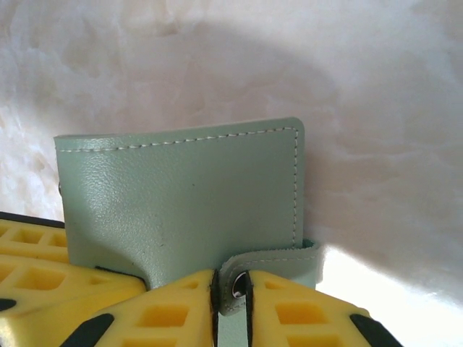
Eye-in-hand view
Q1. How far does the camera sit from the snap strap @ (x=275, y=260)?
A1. about 9.6 centimetres

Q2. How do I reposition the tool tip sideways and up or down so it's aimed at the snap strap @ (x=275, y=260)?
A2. right by 1.4 centimetres, up by 0.5 centimetres

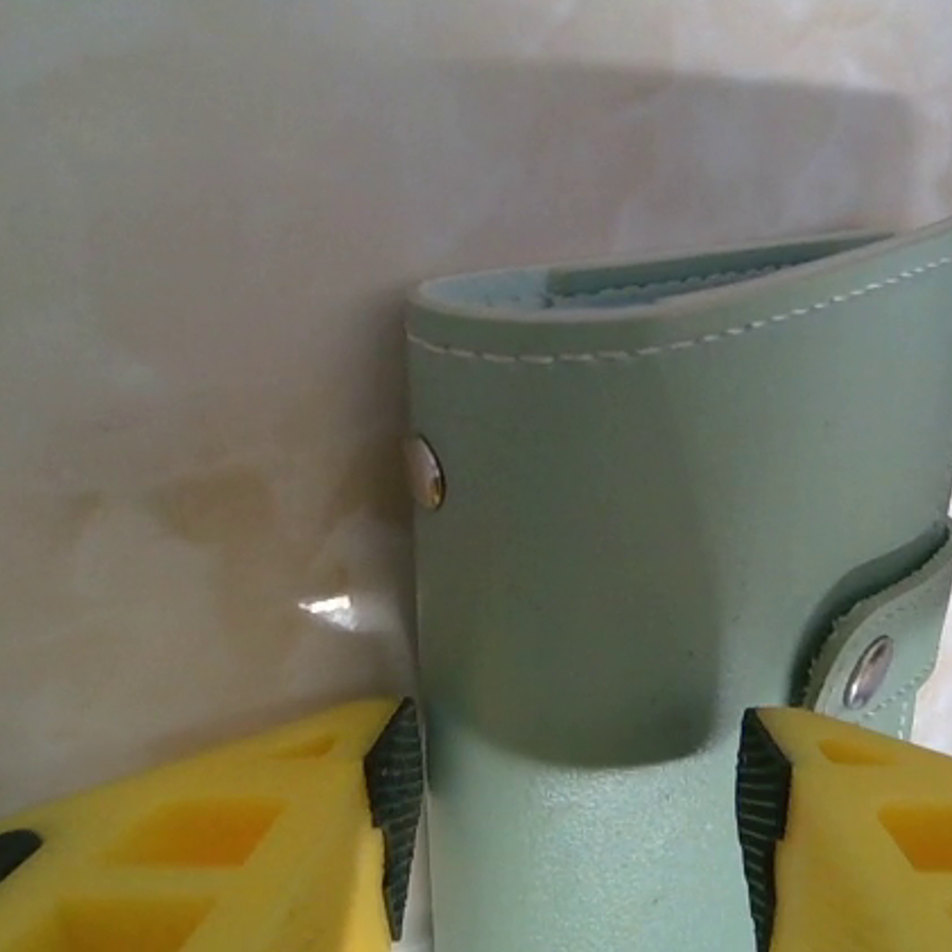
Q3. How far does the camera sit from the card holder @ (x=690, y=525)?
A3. about 8.2 centimetres

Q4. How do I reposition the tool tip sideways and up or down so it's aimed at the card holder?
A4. right by 1.0 centimetres, up by 2.7 centimetres

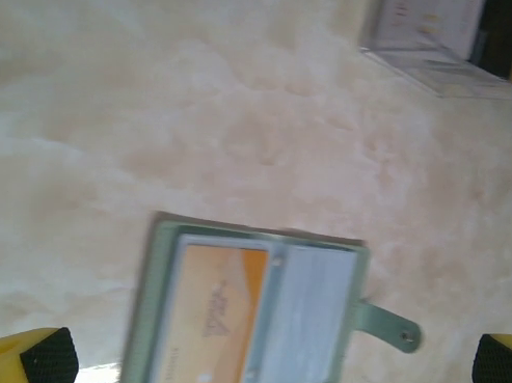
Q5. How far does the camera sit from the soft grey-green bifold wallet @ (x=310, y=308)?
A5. about 26.6 centimetres

